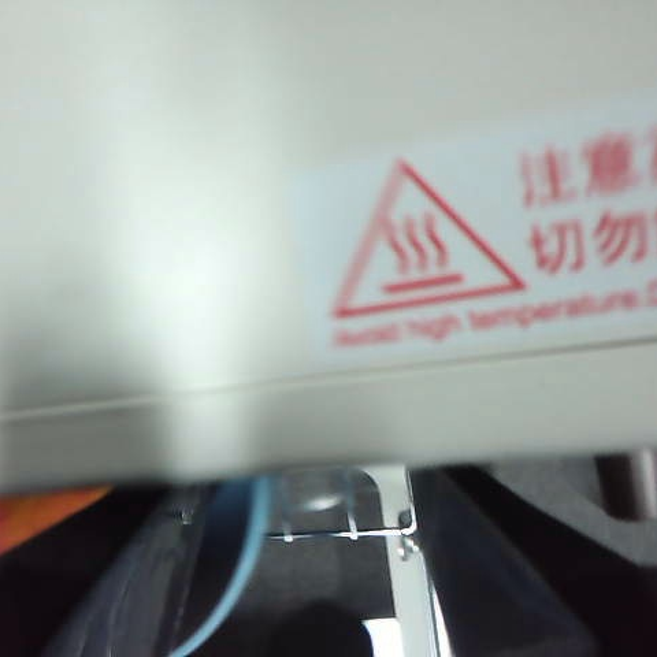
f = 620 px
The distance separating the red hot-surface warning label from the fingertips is 78 mm.
